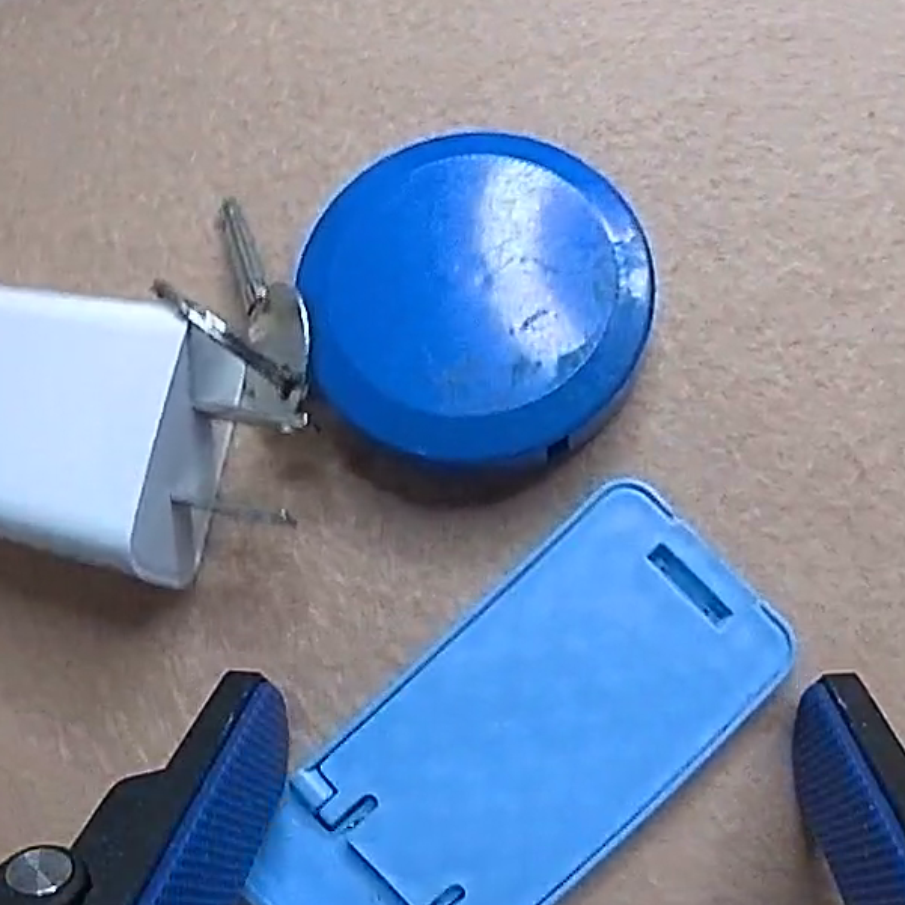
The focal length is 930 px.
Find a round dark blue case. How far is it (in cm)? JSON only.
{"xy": [478, 301], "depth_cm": 12.3}
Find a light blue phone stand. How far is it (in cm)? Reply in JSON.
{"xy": [535, 758], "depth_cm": 11.6}
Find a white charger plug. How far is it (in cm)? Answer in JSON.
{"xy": [53, 434], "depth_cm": 11.0}
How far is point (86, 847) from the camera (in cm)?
7.7
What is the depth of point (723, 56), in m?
0.149
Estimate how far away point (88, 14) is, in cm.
15.6
